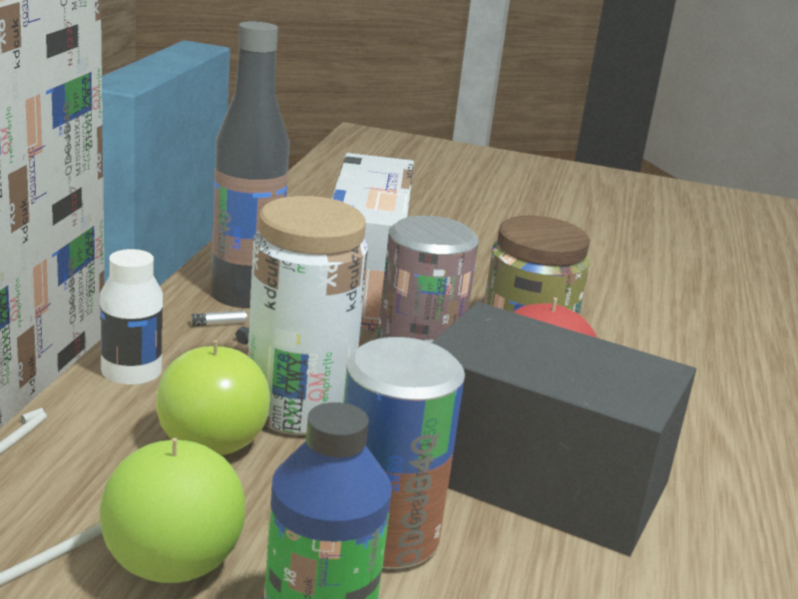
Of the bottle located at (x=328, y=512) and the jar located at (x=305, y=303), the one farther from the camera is the jar.
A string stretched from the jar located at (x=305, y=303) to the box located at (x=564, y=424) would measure 18 centimeters.
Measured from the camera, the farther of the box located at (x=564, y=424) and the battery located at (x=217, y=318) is the battery.
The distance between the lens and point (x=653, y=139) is 434 centimeters.
